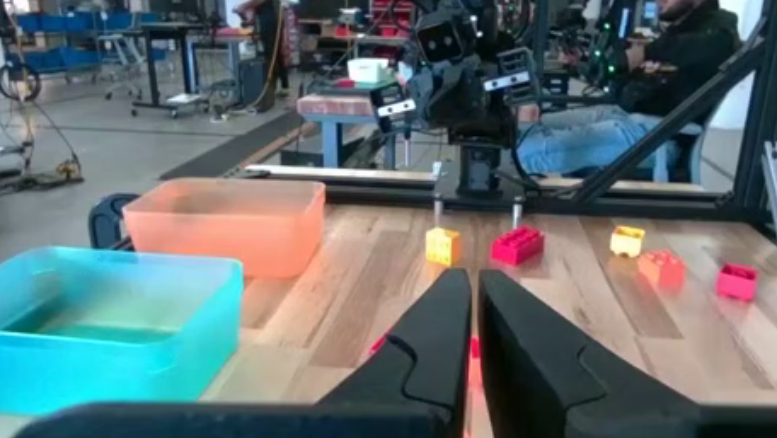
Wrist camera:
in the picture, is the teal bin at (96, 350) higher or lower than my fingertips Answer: Lower
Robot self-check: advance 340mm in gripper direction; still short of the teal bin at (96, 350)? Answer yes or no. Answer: No
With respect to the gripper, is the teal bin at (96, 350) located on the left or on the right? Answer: Left
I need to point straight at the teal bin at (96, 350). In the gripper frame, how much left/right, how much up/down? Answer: Left by 211mm and down by 140mm
